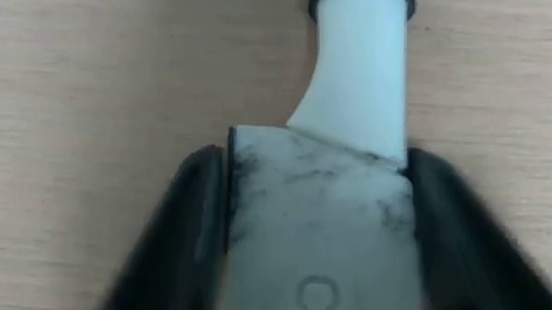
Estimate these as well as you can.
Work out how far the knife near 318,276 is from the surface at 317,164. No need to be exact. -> 1 in
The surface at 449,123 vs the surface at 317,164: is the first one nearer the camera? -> no
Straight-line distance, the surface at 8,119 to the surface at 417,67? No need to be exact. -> 5 in
